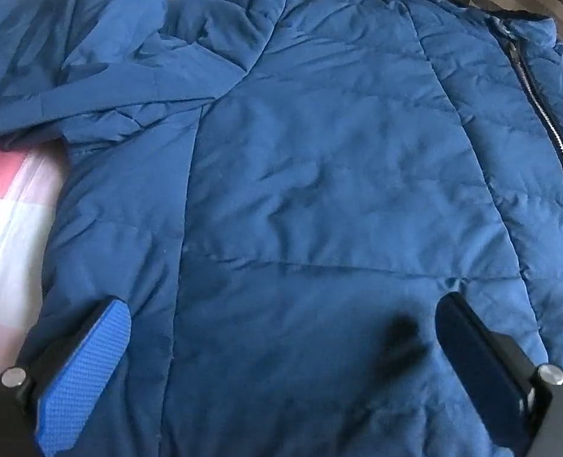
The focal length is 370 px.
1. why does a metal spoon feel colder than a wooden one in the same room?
Metal conducts heat away from your hand faster than wood does.
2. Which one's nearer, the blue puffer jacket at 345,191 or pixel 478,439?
pixel 478,439
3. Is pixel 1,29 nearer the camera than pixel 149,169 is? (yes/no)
no
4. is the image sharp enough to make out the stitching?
yes, seams are visible
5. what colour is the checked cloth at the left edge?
pink and white
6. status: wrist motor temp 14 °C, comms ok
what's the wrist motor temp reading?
14 °C
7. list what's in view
padded jacket, checked fabric, two gripper fingers
